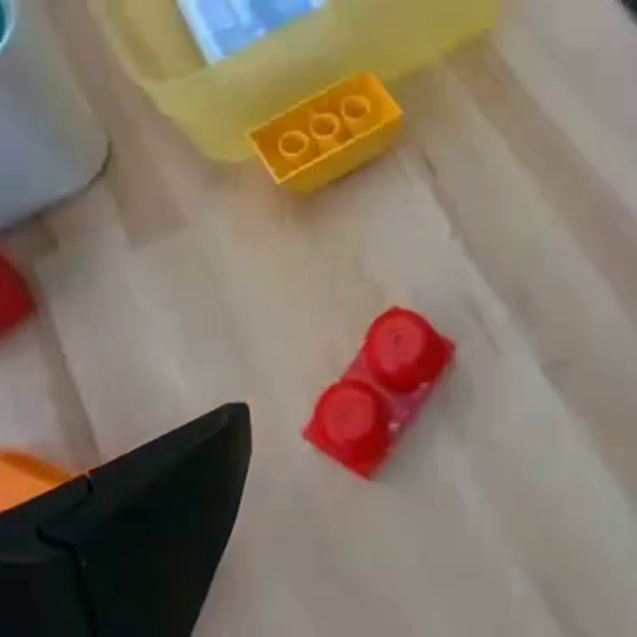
1. Robot: what's my move to the yellow block at (340, 126) in my own frame, on all axes?
3.9cm to the left, 5.1cm up, 17.4cm forward
2. How far left or right should I steer the arm to line up with the red block at (368, 406)?
2.2cm to the left
3. Along the direction of approach, how far does the red block at (368, 406) lie ahead of the tips?
8.2cm
